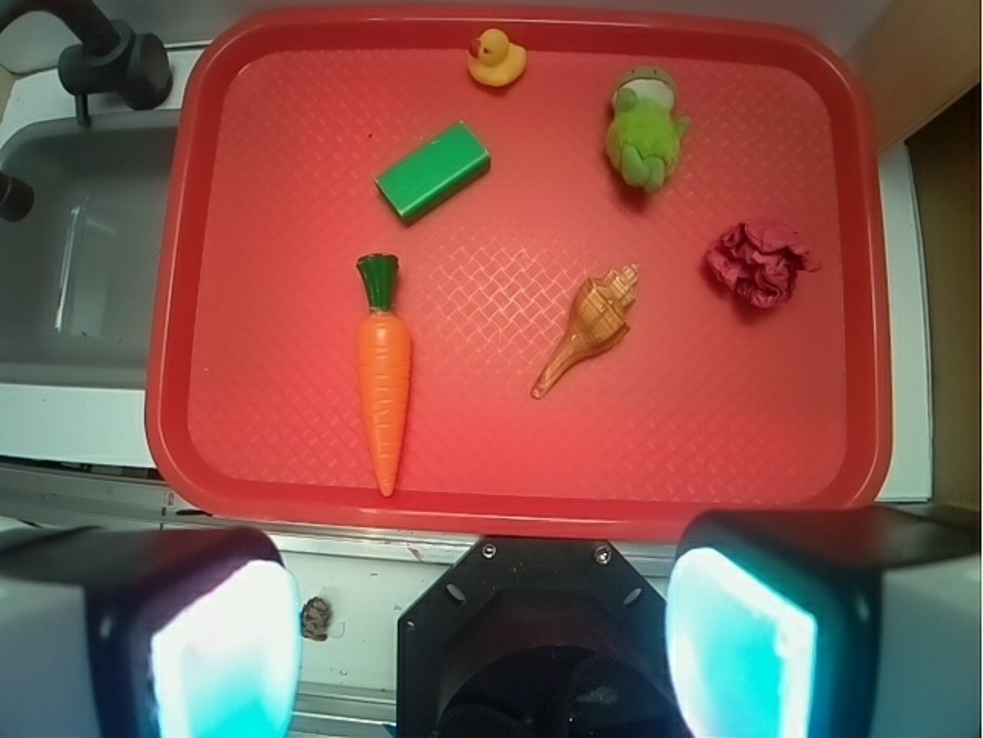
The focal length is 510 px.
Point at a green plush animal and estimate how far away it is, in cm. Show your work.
Pixel: (647, 132)
Edge pixels: (612, 121), (680, 139)
Size in the image = sqrt((680 - 612)^2 + (139 - 121)^2) = 70 px
True size: about 3.5 cm
Distance = focal length * true size / size in the image = 510 * 3.5 / 70 = 25.5 cm
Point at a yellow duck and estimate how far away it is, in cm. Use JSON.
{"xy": [493, 57], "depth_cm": 27.0}
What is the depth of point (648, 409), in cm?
26.0
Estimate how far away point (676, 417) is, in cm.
25.9
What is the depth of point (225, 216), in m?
0.28
